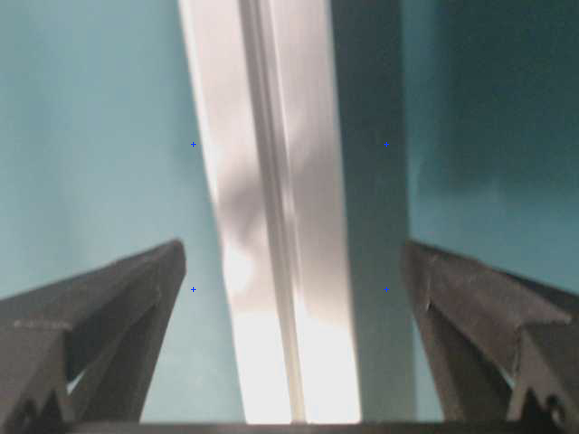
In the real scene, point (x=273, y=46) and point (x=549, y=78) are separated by 0.092 m, point to point.
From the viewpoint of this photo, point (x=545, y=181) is 0.185 m away.
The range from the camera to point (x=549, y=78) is 0.174 m.
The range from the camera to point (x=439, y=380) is 0.128 m.
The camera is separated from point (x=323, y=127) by 0.135 m.
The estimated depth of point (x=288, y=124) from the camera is 0.136 m.
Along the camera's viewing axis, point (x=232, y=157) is 0.137 m out.
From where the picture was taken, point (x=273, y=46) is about 0.130 m away.
